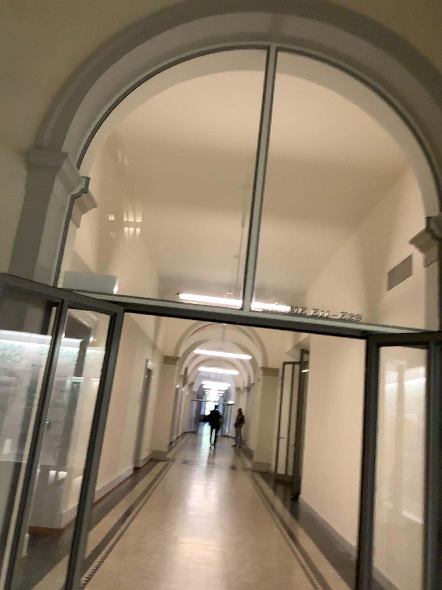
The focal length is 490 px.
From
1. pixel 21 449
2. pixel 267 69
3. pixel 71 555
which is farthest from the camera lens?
pixel 267 69

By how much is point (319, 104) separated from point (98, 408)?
3460 millimetres

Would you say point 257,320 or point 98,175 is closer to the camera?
point 257,320

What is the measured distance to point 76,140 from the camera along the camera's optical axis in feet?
10.7

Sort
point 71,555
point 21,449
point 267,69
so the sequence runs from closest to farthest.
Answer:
point 71,555 < point 21,449 < point 267,69

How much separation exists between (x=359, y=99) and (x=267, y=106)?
32.4 inches

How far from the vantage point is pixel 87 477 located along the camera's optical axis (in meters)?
2.90

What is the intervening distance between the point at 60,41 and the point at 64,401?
244 cm

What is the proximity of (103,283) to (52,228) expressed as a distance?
504 mm

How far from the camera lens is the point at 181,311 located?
3158 mm

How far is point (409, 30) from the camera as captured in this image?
11.5ft

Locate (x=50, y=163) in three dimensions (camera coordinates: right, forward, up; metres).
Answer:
(-1.09, 3.14, 0.83)

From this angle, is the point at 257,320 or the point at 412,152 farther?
the point at 412,152

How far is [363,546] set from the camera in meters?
2.89

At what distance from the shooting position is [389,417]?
4.45 meters

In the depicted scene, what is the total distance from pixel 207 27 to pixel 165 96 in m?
0.77

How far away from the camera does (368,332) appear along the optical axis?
318 centimetres

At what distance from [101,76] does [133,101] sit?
1.48ft

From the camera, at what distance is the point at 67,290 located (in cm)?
292

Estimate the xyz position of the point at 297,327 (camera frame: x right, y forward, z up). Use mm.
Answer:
(503, 3301, -227)

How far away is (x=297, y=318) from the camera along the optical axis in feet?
10.8

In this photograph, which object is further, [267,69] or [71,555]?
[267,69]

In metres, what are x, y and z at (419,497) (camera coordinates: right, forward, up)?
(1.50, 3.76, -1.56)
